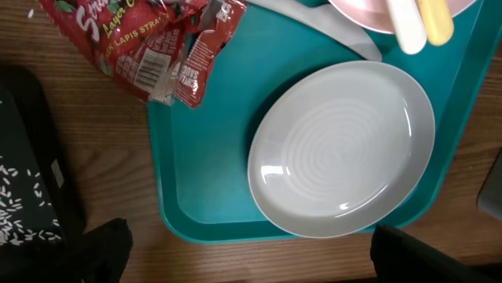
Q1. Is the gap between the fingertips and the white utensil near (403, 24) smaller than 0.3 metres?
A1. yes

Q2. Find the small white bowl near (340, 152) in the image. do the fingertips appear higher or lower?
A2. lower

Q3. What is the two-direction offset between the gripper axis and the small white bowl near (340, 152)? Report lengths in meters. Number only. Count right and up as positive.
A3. [0.091, -0.053]

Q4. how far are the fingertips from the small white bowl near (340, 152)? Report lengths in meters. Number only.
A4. 0.191

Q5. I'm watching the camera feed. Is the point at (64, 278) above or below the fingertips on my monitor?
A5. below

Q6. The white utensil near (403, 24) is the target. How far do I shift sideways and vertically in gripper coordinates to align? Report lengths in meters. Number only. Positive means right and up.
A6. [0.113, 0.068]

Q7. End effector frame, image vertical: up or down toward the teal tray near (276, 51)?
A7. up

